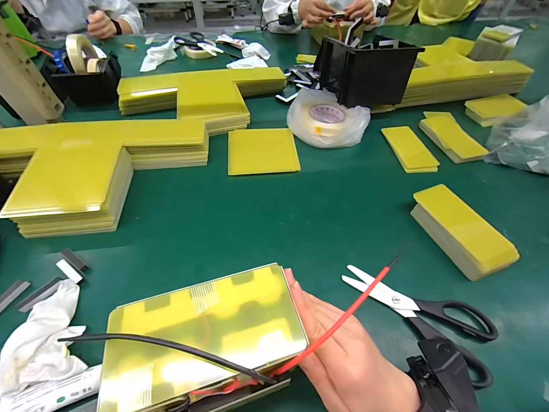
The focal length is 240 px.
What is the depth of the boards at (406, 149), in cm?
54.5
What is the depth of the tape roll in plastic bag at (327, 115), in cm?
56.1
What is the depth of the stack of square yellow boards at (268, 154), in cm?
53.4
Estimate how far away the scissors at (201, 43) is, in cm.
81.7
